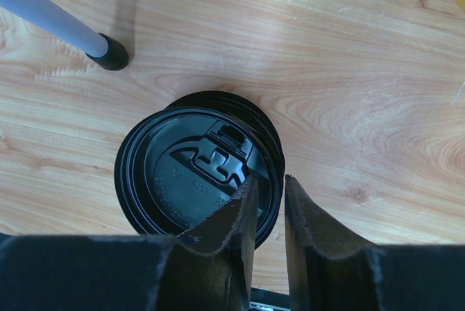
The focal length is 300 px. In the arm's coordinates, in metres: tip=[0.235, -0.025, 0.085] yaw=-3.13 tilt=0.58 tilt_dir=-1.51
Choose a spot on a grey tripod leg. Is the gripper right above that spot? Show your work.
Grey tripod leg: at (50, 19)
Spot straight below the gripper: (271, 170)
Gap right in the image ≈ -0.098 m
Gap up in the image ≈ 0.074 m
Image right, in the arm's axes = (cos(yaw), sin(yaw)) = (cos(-3.13), sin(-3.13)) = (-1.000, -0.012)
Image up, in the arm's axes = (-sin(yaw), cos(yaw)) = (0.012, -1.000)
Move = gap right · image right + gap up · image up = -0.098 · (-1.000, -0.012) + 0.074 · (0.012, -1.000) = (0.099, -0.073) m
Target = tip + move = (0.235, -0.025) + (0.099, -0.073) = (0.334, -0.098) m
Length of the move = √(0.099² + (-0.073)²) = 0.123 m
Lined up (within 0.02 m)? 0.123 ≥ 0.02, so no
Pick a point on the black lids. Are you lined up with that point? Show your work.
Black lids: at (182, 172)
Spot straight below the gripper: (271, 170)
Gap right in the image ≈ -0.049 m
Gap up in the image ≈ -0.004 m
Image right, in the arm's axes = (cos(yaw), sin(yaw)) = (cos(-3.13), sin(-3.13)) = (-1.000, -0.012)
Image up, in the arm's axes = (-sin(yaw), cos(yaw)) = (0.012, -1.000)
Move = gap right · image right + gap up · image up = -0.049 · (-1.000, -0.012) + (-0.004) · (0.012, -1.000) = (0.049, 0.005) m
Target = tip + move = (0.235, -0.025) + (0.049, 0.005) = (0.284, -0.020) m
Length of the move = √(0.049² + 0.005²) = 0.049 m
Lined up (within 0.02 m)? 0.049 ≥ 0.02, so no
